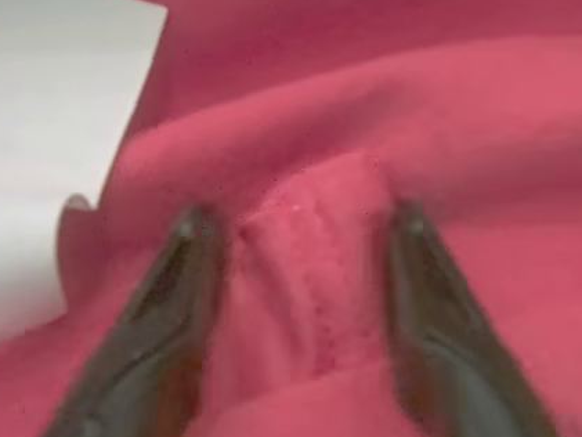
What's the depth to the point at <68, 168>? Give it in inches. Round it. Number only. 4
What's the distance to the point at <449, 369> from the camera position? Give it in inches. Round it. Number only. 3
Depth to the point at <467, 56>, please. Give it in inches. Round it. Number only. 4
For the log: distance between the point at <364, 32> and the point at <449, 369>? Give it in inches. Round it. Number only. 2
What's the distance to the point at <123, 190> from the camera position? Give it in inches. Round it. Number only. 4
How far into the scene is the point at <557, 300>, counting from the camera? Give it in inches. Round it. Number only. 4
